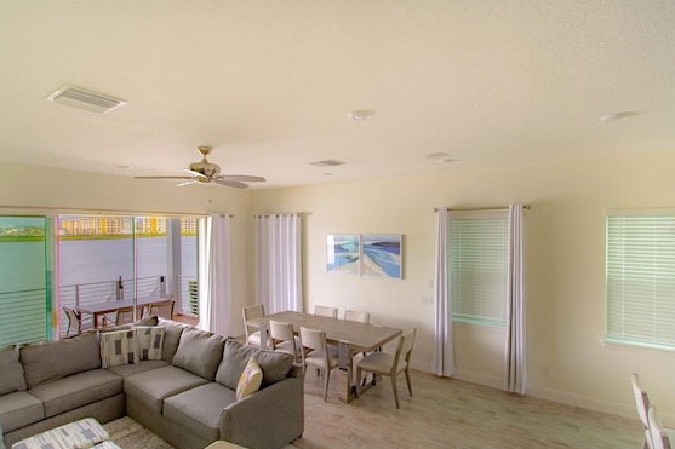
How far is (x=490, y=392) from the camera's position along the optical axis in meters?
4.29

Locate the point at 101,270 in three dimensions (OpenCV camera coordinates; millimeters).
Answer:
(-3663, 716, 5382)

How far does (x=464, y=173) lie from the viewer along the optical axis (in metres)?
4.68

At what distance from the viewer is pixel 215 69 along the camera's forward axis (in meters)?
1.73

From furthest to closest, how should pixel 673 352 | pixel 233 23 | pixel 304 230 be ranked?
pixel 304 230 → pixel 673 352 → pixel 233 23

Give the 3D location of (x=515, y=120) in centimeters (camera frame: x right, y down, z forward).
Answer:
(126, -73, 259)

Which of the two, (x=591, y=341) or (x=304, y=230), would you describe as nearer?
(x=591, y=341)

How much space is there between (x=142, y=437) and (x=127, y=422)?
35 cm

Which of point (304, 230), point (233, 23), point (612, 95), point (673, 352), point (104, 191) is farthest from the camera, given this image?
point (304, 230)

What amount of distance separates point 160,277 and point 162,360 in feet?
9.23

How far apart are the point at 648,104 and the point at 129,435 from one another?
482 centimetres

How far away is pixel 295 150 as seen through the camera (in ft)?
11.2

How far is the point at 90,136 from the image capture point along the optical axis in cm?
283

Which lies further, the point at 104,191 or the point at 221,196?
the point at 221,196

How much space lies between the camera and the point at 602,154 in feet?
12.5

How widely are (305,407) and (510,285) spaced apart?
274 cm

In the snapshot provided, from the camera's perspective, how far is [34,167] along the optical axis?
4102mm

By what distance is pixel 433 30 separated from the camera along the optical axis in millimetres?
1435

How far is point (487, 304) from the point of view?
4.55 m

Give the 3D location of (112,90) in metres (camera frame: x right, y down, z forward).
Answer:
(-1.25, -0.74, 1.94)

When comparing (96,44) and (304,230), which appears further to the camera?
(304,230)

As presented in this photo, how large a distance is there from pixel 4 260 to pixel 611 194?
22.6ft

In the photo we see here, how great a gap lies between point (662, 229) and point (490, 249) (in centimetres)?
160
